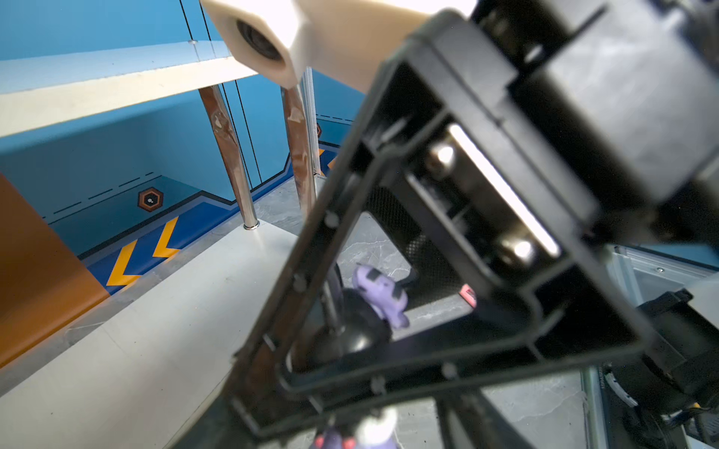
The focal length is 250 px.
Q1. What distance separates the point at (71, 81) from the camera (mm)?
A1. 136 mm

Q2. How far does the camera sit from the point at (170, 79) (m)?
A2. 0.166 m

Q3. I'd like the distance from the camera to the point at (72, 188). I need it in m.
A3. 0.397 m

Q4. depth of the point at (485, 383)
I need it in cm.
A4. 5.7 cm

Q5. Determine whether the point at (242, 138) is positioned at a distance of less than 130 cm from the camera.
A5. yes

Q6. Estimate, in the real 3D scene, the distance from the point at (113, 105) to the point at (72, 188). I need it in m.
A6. 0.395 m

